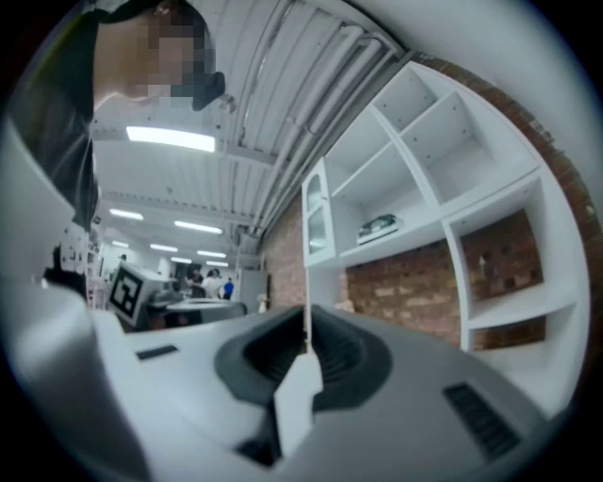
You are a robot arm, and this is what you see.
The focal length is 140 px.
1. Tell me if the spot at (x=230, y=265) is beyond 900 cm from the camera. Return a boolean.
false
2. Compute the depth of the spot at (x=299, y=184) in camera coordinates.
201 cm
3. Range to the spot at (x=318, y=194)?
83 cm
